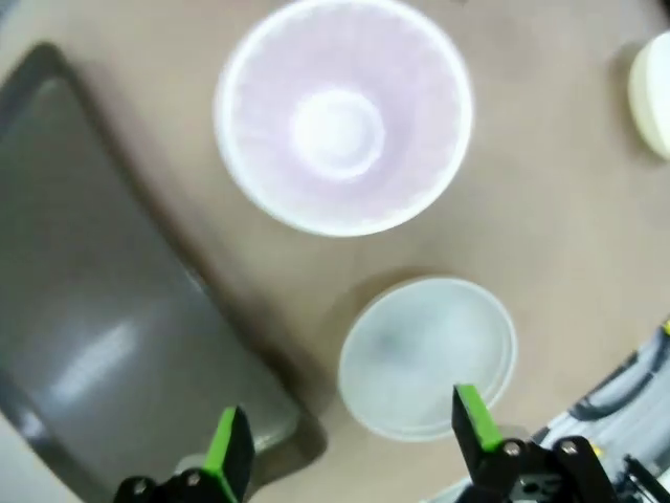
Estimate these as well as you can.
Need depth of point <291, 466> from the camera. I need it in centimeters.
29 cm
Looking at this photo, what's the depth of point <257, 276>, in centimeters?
25 cm
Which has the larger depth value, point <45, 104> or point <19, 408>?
Point <19, 408>
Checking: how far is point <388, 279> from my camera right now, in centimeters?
26 cm
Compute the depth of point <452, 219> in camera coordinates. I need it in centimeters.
26 cm
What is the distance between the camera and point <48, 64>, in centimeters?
19 cm
